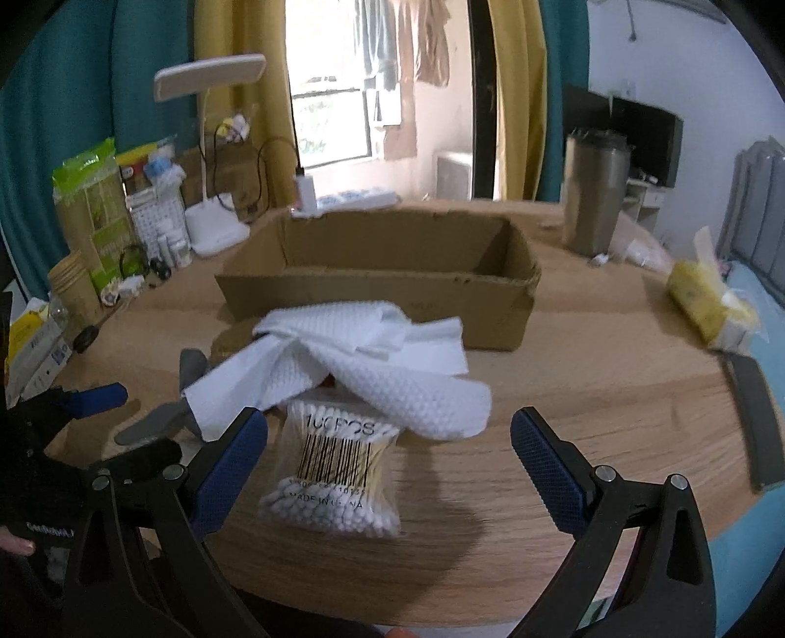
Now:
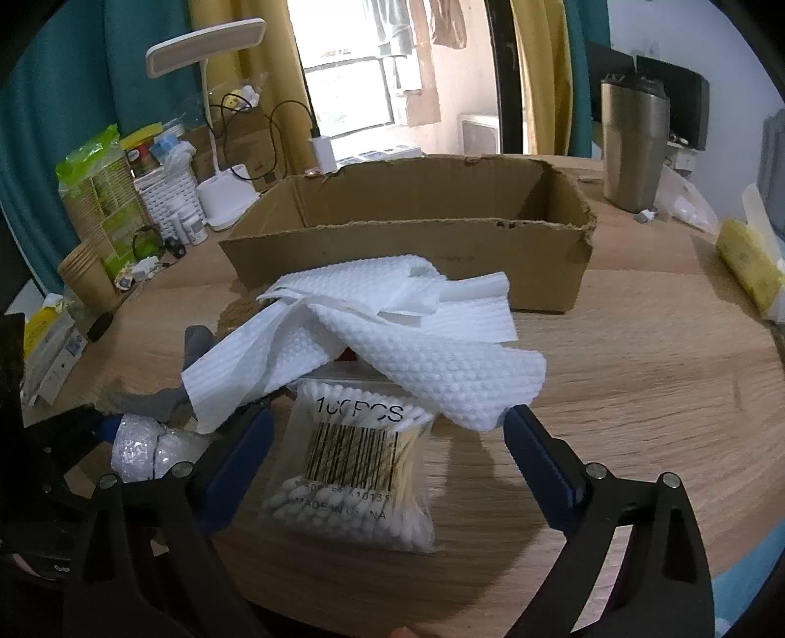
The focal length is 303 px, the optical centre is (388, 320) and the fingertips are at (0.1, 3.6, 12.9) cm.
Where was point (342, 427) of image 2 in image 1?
[326, 438]
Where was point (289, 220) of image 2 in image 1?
[274, 258]
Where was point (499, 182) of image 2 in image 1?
[462, 234]
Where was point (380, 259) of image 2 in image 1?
[357, 303]
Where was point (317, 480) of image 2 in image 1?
[307, 479]
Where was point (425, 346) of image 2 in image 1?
[393, 375]
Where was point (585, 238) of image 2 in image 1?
[527, 292]
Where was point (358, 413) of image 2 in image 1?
[339, 428]
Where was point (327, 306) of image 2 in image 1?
[315, 343]
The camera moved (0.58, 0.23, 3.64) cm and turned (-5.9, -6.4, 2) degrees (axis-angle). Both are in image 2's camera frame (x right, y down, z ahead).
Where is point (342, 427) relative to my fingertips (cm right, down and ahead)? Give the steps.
Match in image 1: (326, 438)
Lens distortion: too large to triangulate
Depth ≈ 12.0 cm
Right of the camera ≈ -1.9 cm
Down from the camera ≈ 4.4 cm
From the fingertips = (right, down, depth) - fingertips = (-1.9, 4.4, 12.0) - (0.1, 3.6, 12.9) = (-2.0, 0.8, -0.9) cm
Would closing now pinch that exact spot? maybe
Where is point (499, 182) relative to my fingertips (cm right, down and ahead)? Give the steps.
Match in image 1: (462, 234)
Lens distortion: too large to triangulate
Depth ≈ 23.3 cm
Right of the camera ≈ 9.7 cm
Down from the camera ≈ -12.1 cm
From the fingertips = (right, down, depth) - fingertips = (9.7, -12.1, 23.3) - (0.1, 3.6, 12.9) = (9.6, -15.7, 10.4) cm
Would closing now pinch that exact spot? no
